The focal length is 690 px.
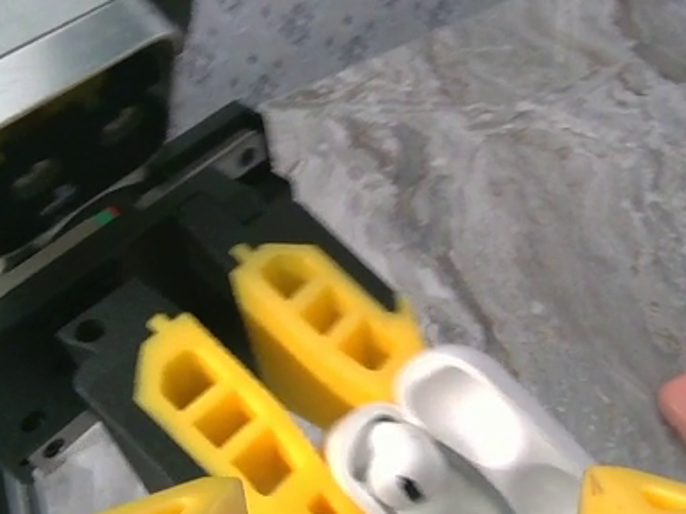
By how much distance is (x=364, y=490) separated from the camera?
0.422 feet

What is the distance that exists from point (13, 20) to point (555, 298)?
1.471 feet

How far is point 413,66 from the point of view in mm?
710

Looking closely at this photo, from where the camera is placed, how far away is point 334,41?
0.771 m

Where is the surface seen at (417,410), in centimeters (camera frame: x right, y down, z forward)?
(1.5, 3.0, 13.5)

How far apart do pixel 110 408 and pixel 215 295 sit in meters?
0.044

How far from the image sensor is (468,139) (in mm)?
625

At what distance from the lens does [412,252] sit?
556mm

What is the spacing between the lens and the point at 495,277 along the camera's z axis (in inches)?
20.67

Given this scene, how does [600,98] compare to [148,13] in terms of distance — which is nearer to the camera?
[148,13]

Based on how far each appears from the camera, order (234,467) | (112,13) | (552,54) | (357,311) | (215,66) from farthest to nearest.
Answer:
(215,66) > (552,54) > (357,311) > (234,467) > (112,13)

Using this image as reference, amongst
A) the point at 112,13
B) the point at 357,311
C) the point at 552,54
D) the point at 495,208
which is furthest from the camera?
the point at 552,54

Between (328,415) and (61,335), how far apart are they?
0.200ft

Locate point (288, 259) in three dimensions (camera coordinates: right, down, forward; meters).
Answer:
(-0.013, 0.001, 0.169)

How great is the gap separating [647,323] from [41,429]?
41.5 centimetres

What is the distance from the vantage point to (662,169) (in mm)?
559

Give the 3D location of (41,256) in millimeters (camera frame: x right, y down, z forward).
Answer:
(-68, 0, 164)

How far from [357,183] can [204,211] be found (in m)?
0.448

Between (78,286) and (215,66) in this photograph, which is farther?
(215,66)

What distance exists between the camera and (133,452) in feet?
0.467

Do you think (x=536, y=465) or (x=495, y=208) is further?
(x=495, y=208)

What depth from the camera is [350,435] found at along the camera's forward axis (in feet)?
0.440

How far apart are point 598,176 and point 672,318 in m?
0.149
